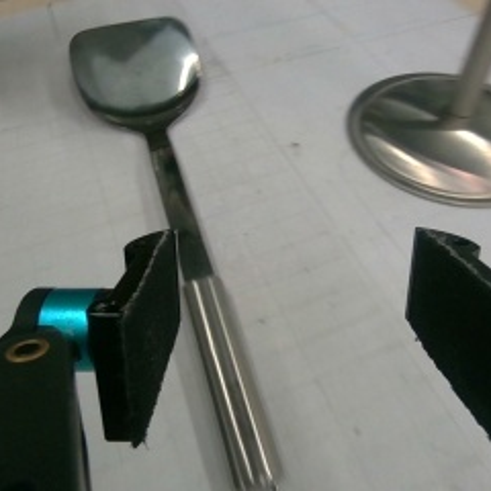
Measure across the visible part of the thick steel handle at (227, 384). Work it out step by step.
True size ≈ 2.0 cm
Edges: (212, 389), (253, 378)
Apparent size = √((253 − 212)² + (389 − 378)²) = 42 px
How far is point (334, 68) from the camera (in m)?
0.38
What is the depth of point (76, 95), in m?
0.36
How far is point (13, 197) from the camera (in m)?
0.29
